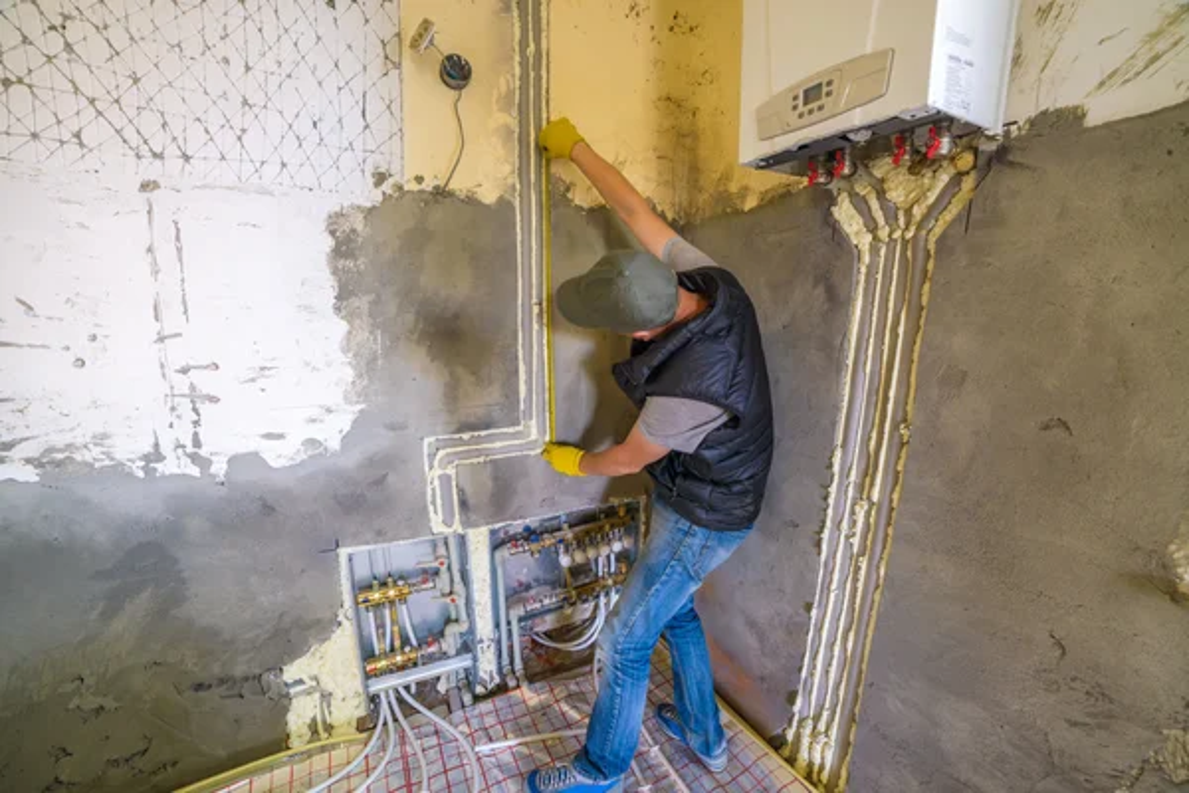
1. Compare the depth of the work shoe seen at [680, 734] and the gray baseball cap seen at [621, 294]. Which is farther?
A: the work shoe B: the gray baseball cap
A: the work shoe
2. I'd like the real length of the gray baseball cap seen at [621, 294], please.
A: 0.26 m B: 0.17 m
A: 0.26 m
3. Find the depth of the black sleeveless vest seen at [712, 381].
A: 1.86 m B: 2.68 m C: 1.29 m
C: 1.29 m
